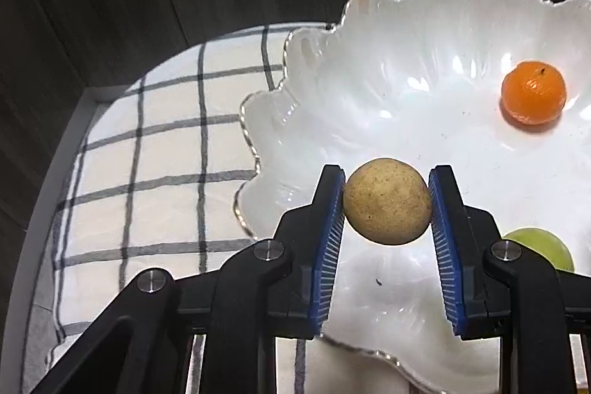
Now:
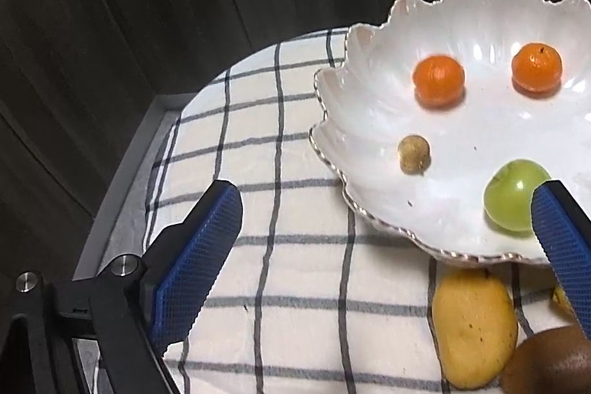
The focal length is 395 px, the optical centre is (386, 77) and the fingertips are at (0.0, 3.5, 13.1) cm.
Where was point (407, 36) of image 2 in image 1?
[367, 43]
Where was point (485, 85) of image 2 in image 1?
[466, 109]
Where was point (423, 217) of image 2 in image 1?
[398, 303]
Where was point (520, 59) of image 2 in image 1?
[515, 82]
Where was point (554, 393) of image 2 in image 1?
out of view
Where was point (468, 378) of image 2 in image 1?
out of view
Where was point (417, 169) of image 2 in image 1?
[386, 232]
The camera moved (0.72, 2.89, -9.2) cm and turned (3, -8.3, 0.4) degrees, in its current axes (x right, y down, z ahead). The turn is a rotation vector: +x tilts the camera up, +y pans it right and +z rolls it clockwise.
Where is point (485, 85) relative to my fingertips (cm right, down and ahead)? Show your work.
In image 1: (466, 109)
Lens distortion: small
Without the rotation = (466, 109) rotated by (-3, 8.3, -0.4) degrees = (529, 131)
Shift in y = 131 − 85 = 46 px
Pixels from centre = 131 − 77 = 54 px
Depth = (focal length × move down − pixels from centre × move ahead) / shift = (395 × 2.89 − 54 × (-9.2)) / 46 = (1141.55 − (-496.8)) / 46 = 1638.35 / 46 = 35.6 cm
Right of the camera ≈ 9.2 cm
Down from the camera ≈ 0.8 cm
Offset = (right, down, depth) − fingertips = (9.2, 0.8, 35.6) − (0.0, 3.5, 13.1) = (9.2, -2.7, 22.5) cm
Between the fingers? no
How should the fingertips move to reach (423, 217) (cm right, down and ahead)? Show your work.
In image 1: (398, 303)
Lens distortion: too large to triangulate
Estimated depth ≈ 26.9 cm
Right of the camera ≈ 2.7 cm
Down from the camera ≈ 10.0 cm
Offset = (right, down, depth) − fingertips = (2.7, 10.0, 26.9) − (0.0, 3.5, 13.1) = (2.7, 6.5, 13.8) cm
Between the fingers? no
